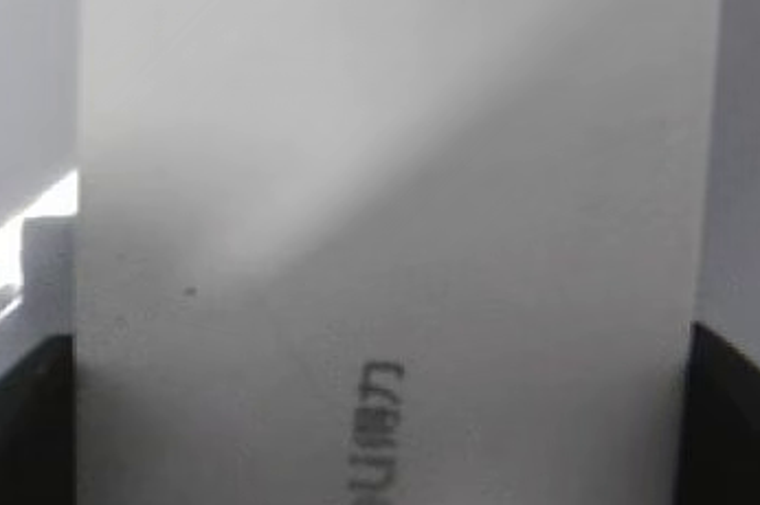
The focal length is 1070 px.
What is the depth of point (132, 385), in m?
0.104
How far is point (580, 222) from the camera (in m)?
0.104
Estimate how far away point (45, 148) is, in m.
0.149
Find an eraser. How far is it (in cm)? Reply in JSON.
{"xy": [398, 82], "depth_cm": 10.2}
